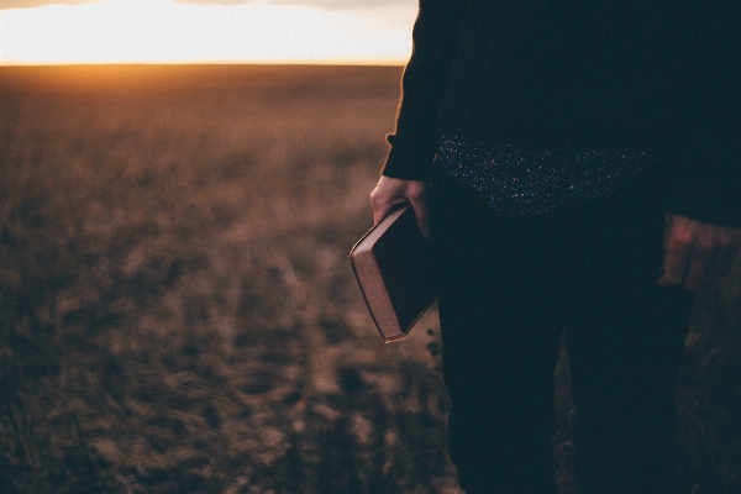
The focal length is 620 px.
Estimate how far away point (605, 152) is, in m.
0.709
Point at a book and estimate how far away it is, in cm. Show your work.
Location: (395, 273)
Edge pixels: (393, 210), (397, 340)
Apparent span = √((397 − 393)² + (340 − 210)²) = 130 px
True span ≈ 19.0 cm
Distance from the camera = focal length × true span / apparent span = 620 × 19.0 / 130 = 90.6 cm
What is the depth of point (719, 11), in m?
0.657
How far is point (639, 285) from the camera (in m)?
0.752
